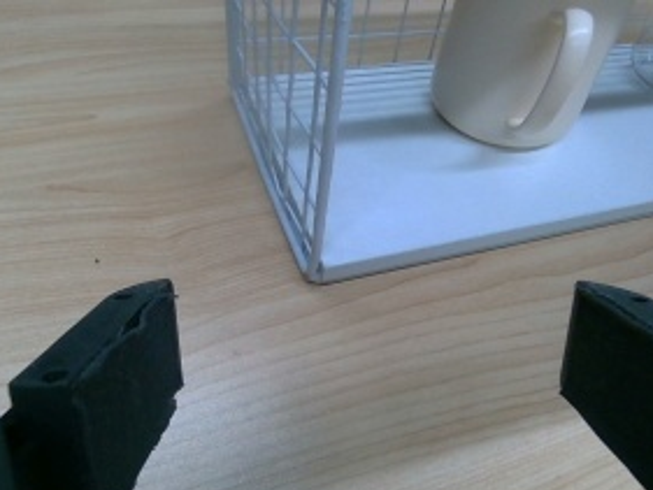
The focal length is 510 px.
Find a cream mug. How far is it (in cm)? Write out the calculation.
Pixel: (512, 70)
Edge pixels: (433, 75), (596, 75)
Apparent size = 596 - 433 = 163 px
Real size ≈ 8.0 cm
Depth = focal length * real size / apparent size = 510 * 8.0 / 163 = 25.0 cm
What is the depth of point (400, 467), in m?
0.179
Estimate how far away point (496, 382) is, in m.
0.204
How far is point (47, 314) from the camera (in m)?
0.204
